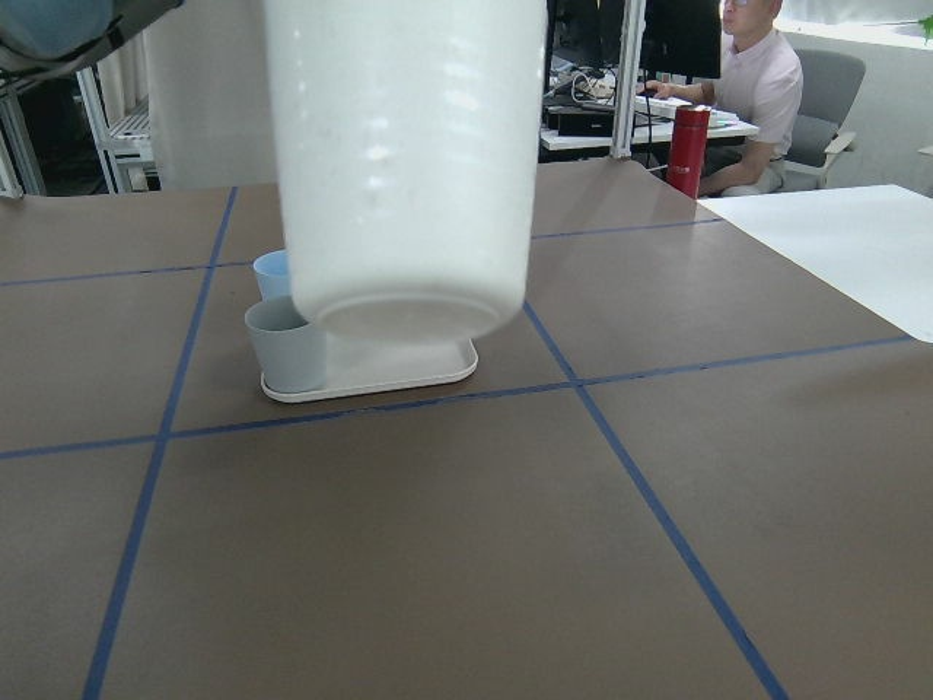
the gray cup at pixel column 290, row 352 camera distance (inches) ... 24.9
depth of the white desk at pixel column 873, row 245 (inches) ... 49.5
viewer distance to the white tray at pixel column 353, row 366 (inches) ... 28.3
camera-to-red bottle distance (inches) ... 50.9
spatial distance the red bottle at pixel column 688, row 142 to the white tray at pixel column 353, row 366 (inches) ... 35.1
